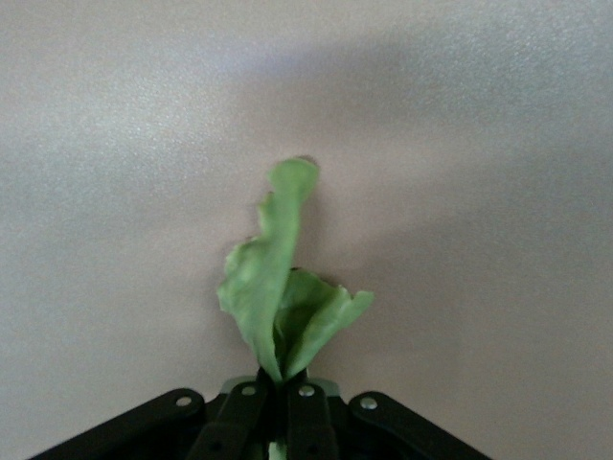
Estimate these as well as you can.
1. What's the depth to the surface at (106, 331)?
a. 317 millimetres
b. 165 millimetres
b
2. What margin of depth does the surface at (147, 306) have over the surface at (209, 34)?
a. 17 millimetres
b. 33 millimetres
b
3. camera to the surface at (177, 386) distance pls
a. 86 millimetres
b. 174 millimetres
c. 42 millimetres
b
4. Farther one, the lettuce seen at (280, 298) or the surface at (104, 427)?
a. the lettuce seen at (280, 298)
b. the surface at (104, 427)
a
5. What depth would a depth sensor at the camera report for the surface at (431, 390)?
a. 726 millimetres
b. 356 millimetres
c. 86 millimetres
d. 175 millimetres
d
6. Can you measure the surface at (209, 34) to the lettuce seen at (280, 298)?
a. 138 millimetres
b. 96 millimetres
b
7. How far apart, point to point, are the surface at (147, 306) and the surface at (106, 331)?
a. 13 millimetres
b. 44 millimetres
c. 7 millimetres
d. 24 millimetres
d
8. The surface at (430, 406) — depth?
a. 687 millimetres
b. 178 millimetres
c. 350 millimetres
b
